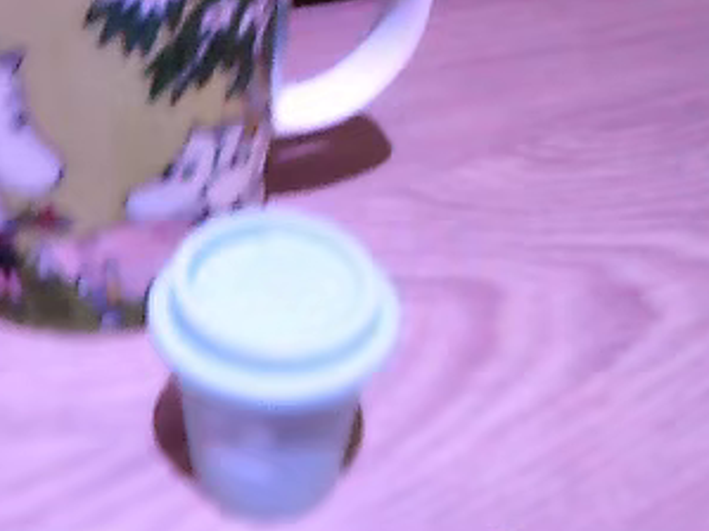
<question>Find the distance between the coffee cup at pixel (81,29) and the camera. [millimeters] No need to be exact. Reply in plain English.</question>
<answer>The coffee cup at pixel (81,29) appears at a camera distance of 155 mm.</answer>
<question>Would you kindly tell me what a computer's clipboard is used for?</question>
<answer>It temporarily holds copied or cut content so that it can be pasted elsewhere.</answer>
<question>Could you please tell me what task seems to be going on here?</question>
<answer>No clear action is visible, though the camera may be approaching the small lidded cup to pick it up.</answer>
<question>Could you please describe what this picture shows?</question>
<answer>A blurry, pink-tinted close-up shows a small pale lidded cup on a wood-grain surface, with a mug decorated with cartoon characters standing behind it.</answer>
